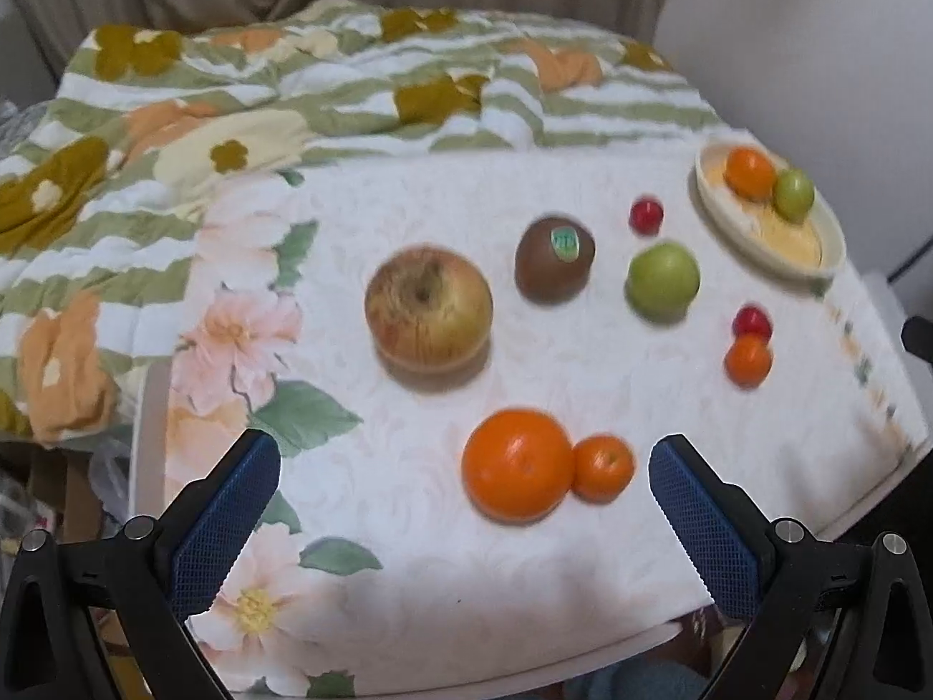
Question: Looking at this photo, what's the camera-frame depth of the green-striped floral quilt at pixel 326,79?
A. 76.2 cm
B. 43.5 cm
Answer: A

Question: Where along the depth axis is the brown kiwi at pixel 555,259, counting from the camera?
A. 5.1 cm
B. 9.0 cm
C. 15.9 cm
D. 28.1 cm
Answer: D

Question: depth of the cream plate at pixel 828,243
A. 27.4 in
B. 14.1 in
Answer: B

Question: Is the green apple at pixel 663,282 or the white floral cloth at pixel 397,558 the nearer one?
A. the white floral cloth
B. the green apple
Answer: A

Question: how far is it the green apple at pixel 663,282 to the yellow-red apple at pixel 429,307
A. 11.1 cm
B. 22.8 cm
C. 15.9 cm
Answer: C

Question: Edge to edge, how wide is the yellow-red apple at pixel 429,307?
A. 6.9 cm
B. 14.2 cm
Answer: A

